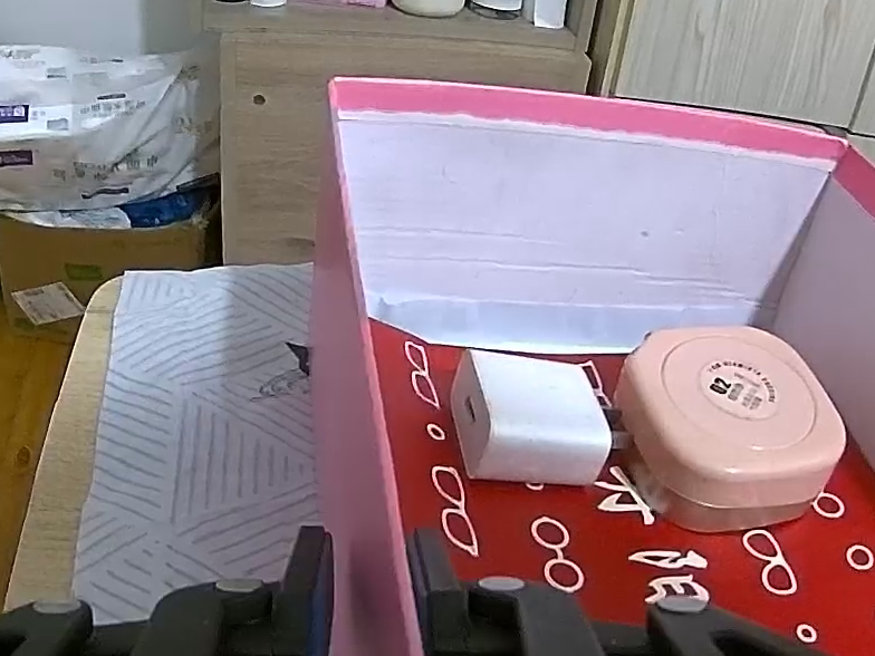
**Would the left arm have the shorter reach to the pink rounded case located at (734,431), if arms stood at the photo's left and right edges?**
no

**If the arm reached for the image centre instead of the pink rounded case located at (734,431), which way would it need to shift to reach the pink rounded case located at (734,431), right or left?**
right

